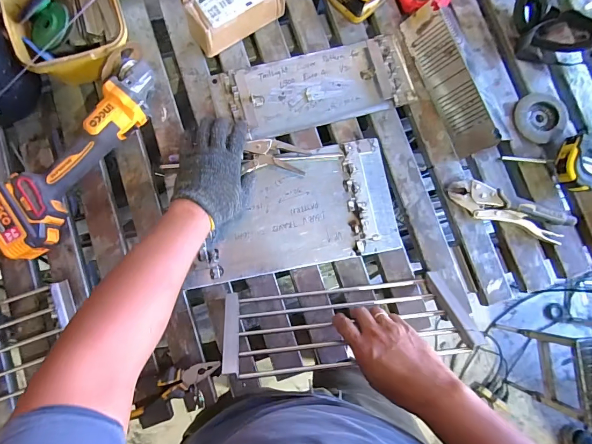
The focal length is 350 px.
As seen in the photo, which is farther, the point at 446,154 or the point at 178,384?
the point at 446,154

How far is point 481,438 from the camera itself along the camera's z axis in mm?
377

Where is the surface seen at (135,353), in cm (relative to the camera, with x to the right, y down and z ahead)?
(-17.0, 13.9, 36.2)

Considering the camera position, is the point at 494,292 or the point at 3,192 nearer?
the point at 3,192

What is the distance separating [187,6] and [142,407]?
0.646 metres

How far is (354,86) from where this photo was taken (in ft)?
2.156

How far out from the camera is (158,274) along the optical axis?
41.3 cm

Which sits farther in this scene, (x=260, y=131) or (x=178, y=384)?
(x=260, y=131)

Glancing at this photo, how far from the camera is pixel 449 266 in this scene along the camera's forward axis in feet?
2.070

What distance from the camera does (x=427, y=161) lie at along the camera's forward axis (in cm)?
66.5

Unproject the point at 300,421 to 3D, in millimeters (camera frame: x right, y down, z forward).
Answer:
(4, 215, 379)

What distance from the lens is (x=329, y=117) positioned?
649mm

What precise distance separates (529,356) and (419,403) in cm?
135.4

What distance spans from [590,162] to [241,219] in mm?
589

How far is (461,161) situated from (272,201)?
1.182 feet

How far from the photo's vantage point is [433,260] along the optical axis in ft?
2.078

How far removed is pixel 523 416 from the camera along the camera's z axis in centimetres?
142.7

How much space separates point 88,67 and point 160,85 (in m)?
0.118

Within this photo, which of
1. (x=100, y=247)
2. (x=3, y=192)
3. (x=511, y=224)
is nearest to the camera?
(x=3, y=192)

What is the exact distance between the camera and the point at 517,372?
1444 mm

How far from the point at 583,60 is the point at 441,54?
0.947ft

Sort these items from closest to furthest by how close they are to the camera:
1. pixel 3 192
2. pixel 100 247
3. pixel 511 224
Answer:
1. pixel 3 192
2. pixel 100 247
3. pixel 511 224

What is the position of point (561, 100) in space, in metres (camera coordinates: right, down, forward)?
(0.489, -0.225, 0.690)
